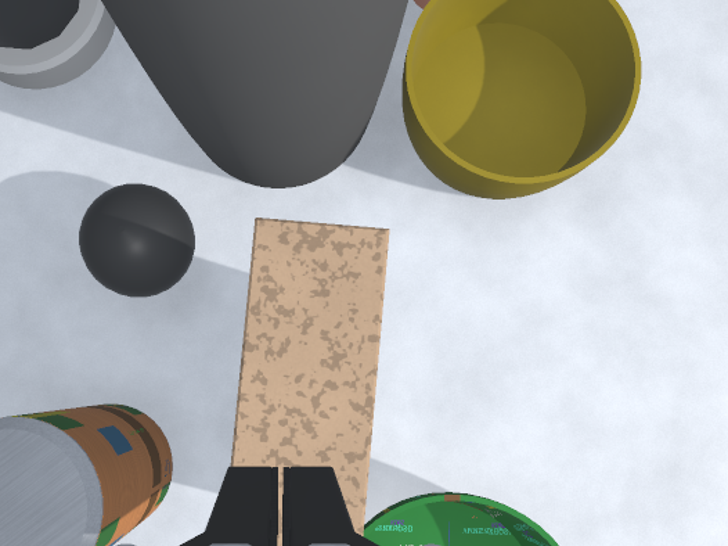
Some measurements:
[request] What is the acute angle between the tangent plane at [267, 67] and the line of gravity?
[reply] 0 degrees
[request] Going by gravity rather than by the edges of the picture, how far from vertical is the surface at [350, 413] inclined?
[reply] 90 degrees
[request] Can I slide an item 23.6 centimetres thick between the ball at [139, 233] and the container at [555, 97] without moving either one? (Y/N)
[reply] N
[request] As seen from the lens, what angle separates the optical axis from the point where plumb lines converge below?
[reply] 10 degrees
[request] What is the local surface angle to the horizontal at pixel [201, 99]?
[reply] 89 degrees
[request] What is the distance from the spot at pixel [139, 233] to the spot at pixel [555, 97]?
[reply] 23.0 centimetres
